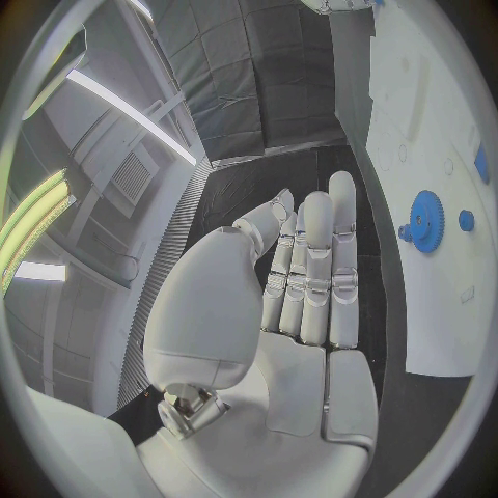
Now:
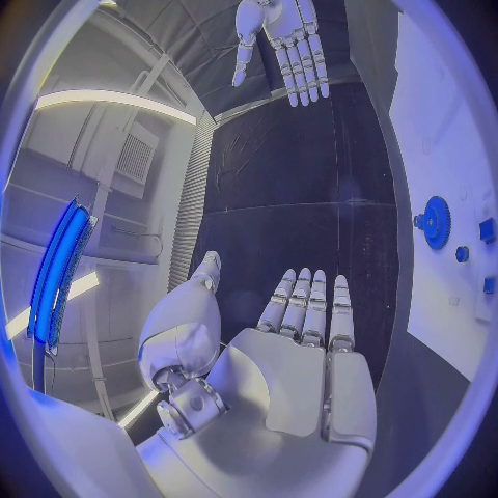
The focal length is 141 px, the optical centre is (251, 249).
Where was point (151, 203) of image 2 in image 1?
[138, 227]
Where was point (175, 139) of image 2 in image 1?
[173, 174]
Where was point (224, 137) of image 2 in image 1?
[218, 181]
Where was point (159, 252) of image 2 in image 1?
[133, 277]
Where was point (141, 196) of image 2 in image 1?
[129, 216]
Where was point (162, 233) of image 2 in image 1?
[140, 259]
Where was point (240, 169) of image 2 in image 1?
[226, 213]
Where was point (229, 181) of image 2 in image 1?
[214, 222]
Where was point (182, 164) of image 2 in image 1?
[174, 198]
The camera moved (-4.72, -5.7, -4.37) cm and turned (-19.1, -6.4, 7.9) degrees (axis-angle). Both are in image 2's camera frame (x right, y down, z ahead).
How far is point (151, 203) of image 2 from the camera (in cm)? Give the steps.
Match in image 1: (138, 227)
Lens distortion: too large to triangulate
Depth ≈ 157.2 cm
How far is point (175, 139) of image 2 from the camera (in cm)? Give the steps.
Match in image 1: (173, 174)
Lens distortion: too large to triangulate
Depth ≈ 166.6 cm
